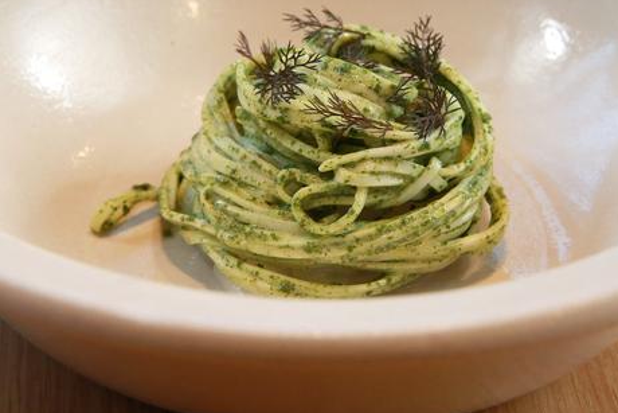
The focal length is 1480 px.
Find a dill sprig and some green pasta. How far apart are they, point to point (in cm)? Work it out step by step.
Dill sprig: at (423, 80), depth ≈ 36.3 cm
Green pasta: at (333, 168), depth ≈ 34.7 cm
Offset across the image ≈ 3.1 cm
Depth offset = 36.3 − 34.7 = 1.6 cm
Straight-line distance = √(offset across the image² + depth offset²) = √(3.1² + 1.6²) = 3.5 cm
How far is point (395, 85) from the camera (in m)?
0.360
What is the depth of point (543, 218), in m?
0.383
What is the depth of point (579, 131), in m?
0.399
